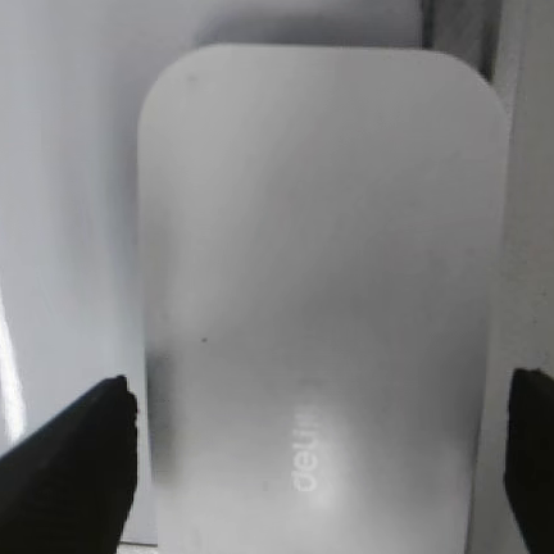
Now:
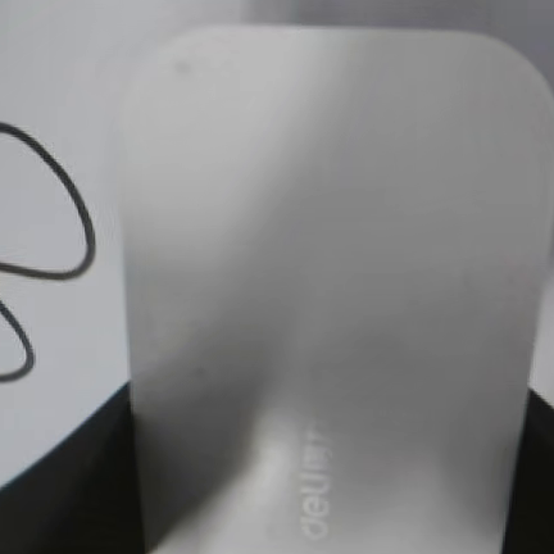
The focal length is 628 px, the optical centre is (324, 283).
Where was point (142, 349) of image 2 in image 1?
moved
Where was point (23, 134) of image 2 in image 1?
out of view
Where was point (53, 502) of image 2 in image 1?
on the gripper
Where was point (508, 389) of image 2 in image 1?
moved
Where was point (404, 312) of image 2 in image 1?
out of view
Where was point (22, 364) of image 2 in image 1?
out of view
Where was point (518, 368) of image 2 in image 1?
moved
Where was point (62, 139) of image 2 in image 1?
out of view
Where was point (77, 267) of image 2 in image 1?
out of view
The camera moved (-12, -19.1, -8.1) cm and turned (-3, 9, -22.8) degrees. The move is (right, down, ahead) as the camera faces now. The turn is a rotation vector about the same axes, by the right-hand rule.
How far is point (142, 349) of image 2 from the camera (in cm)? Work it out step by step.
Same point in image 1: it moved, so can't triangulate
Estimated depth ≈ 9.5 cm
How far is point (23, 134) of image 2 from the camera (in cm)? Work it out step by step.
Same point in image 1: out of view, so can't triangulate
Estimated depth ≈ 15.9 cm
